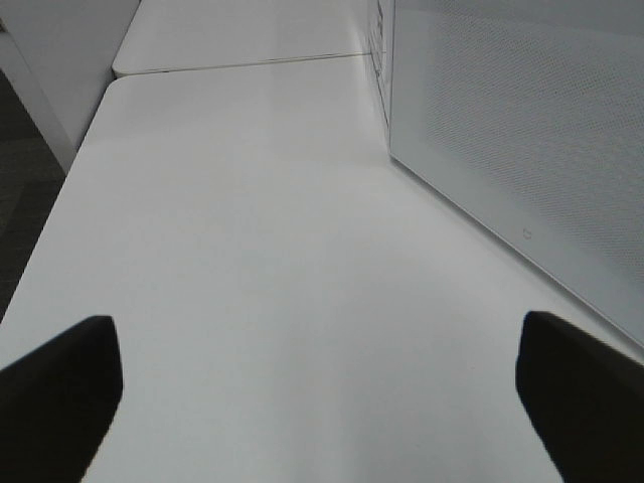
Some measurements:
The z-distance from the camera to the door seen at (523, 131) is 35.9 cm.
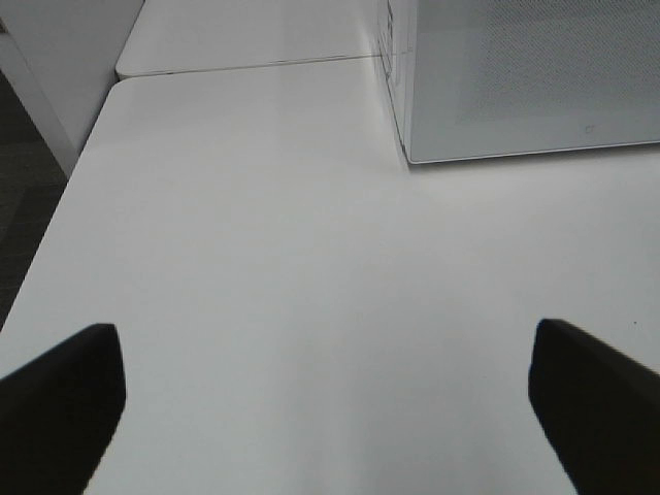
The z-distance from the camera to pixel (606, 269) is 42.7 cm.
